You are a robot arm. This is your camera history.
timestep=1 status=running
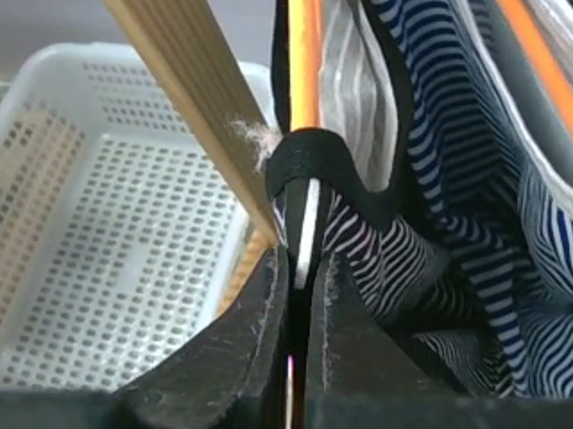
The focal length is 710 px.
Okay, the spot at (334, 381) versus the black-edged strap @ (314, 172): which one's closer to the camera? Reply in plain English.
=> Going with the spot at (334, 381).
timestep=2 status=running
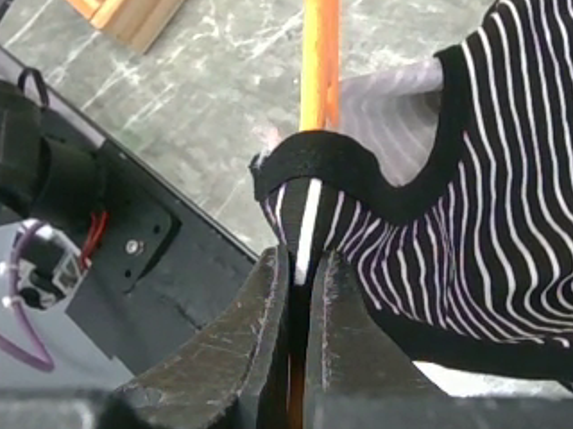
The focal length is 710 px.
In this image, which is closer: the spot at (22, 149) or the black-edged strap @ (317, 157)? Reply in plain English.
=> It's the black-edged strap @ (317, 157).
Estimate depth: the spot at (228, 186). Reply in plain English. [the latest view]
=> 52.2 cm, roughly.
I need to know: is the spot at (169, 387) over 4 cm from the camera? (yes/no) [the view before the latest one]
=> Yes
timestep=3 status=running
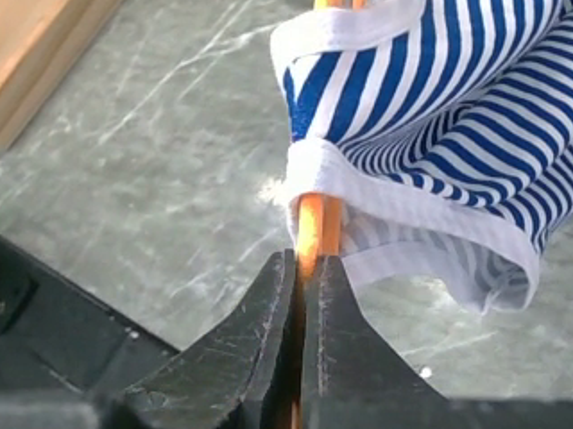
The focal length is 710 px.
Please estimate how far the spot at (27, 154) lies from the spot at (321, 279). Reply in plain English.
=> Around 63.5 cm.
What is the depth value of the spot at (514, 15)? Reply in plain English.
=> 21.7 cm.
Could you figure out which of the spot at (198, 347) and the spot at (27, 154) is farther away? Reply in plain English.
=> The spot at (27, 154) is more distant.
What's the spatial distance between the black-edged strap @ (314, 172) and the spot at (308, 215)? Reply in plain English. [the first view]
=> Around 1.0 cm, point to point.
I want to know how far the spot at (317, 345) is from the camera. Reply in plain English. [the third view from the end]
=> The depth is 9.4 cm.
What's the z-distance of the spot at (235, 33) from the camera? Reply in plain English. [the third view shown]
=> The spot at (235, 33) sits about 64.8 cm away.
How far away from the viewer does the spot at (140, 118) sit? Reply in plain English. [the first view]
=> 70.9 cm or so.
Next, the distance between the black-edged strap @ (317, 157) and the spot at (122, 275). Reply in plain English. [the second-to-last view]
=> Looks like 41.7 cm.
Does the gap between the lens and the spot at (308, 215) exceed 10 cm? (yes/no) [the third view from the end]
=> Yes
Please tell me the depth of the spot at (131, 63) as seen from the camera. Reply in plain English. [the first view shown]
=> Close to 64.8 cm.
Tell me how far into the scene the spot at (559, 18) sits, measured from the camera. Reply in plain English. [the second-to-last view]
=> 35.7 cm.
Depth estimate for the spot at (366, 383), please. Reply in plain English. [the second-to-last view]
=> Its depth is about 8.1 cm.
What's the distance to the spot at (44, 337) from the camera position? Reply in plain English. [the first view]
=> The camera is 65.7 cm from the spot at (44, 337).
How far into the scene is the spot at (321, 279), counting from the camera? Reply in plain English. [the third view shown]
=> It's 12.3 cm away.
